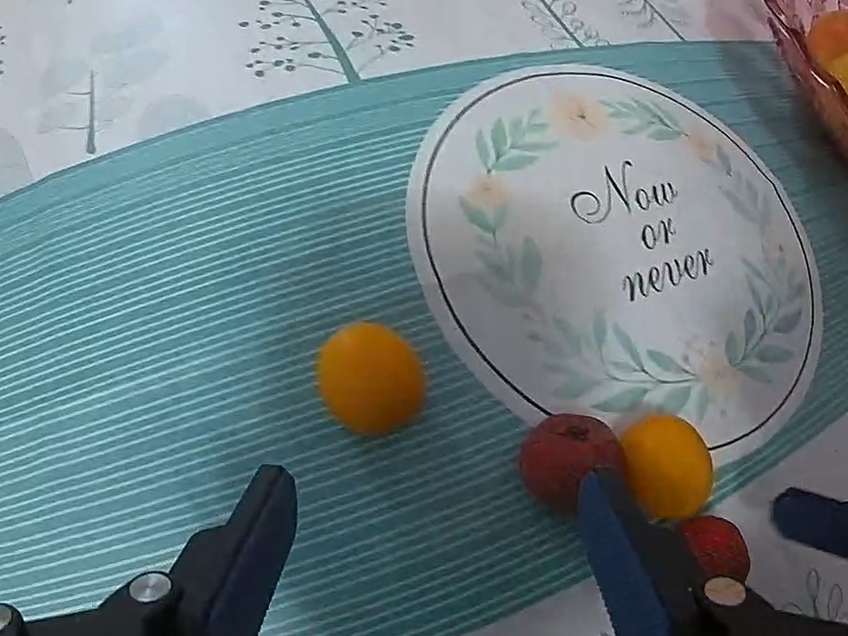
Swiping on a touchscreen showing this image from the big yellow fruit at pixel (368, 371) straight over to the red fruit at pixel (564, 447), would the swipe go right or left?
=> Right.
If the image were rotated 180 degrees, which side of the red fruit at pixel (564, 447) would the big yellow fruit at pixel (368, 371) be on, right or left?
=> Right.
